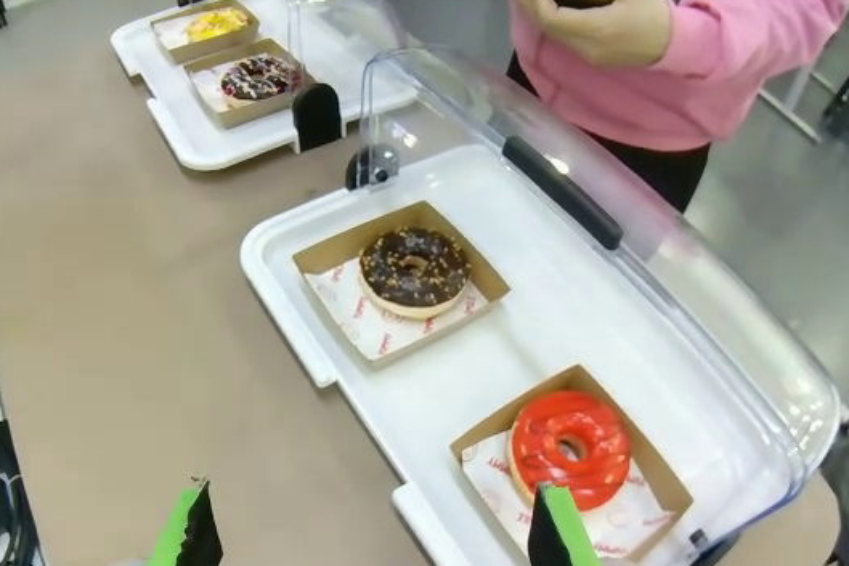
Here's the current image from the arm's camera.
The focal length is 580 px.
Prompt: Can you estimate how wide the nut donut seen at (416,271) actually is, in cm? Round it.
Response: Roughly 9 centimeters

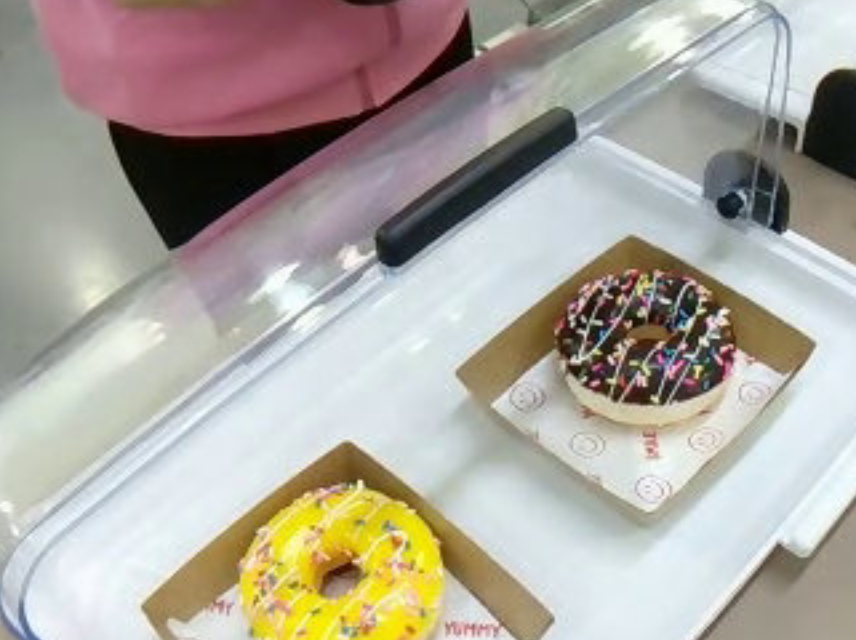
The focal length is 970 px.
Prompt: Can you estimate how wide the sprinkled donut seen at (646,334) actually is, in cm? Round it.
Response: Roughly 9 centimeters

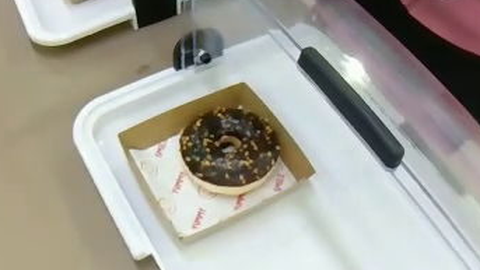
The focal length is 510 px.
Prompt: Can you estimate how wide the chocolate donut seen at (230,147) actually is, in cm? Round it.
Response: Roughly 9 centimeters

